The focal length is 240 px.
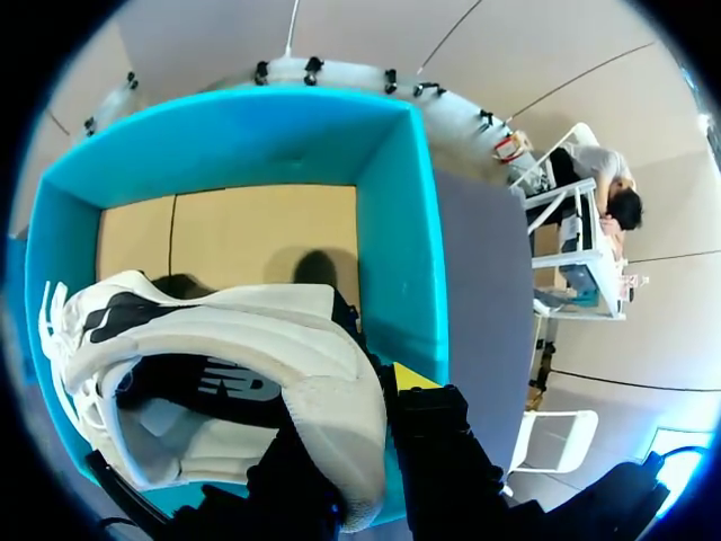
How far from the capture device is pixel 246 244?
8.32 inches

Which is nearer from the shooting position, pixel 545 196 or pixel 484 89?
pixel 545 196

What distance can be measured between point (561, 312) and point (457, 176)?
161.9cm

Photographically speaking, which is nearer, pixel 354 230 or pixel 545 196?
pixel 354 230

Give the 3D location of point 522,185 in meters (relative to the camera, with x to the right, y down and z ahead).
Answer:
(1.128, -0.710, 1.482)

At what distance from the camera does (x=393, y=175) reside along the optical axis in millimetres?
159

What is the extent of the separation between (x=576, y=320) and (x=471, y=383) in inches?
67.78

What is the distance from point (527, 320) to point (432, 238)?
1.112 feet

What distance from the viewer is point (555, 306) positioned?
128.7cm

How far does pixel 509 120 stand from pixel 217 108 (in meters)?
2.052

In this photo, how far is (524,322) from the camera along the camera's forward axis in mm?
345

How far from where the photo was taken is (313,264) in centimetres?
23.4

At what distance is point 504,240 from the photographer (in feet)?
1.098

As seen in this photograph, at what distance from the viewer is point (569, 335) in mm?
1336

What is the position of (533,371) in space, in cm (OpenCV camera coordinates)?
(124.5, 74.2, 146.9)

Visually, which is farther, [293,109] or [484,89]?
[484,89]

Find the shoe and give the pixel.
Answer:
[224,337]

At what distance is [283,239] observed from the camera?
224 mm
